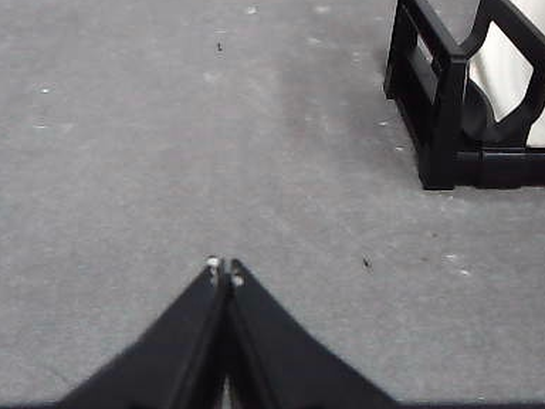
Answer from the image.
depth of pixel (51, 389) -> About 245 mm
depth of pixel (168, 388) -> About 83 mm
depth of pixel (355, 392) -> About 84 mm
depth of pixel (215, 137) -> About 390 mm
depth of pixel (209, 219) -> About 328 mm
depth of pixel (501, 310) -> About 290 mm
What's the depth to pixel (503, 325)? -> About 283 mm
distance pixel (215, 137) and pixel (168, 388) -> About 314 mm
